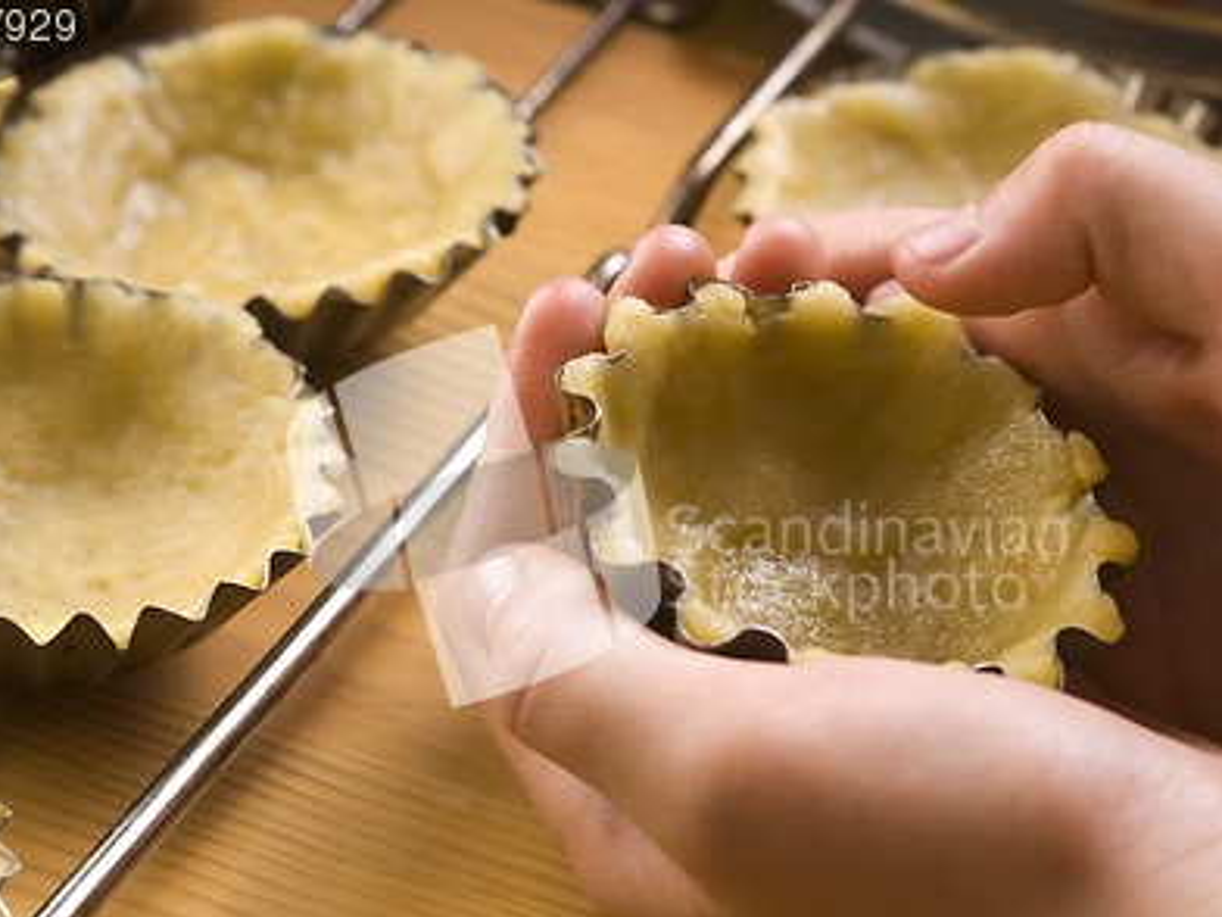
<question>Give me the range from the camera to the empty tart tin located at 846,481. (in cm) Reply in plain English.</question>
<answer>In camera coordinates, the empty tart tin located at 846,481 has a depth of 42.1 cm.</answer>
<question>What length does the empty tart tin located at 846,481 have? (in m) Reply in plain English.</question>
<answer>The physical length of the empty tart tin located at 846,481 comes to roughly 0.078 m.</answer>
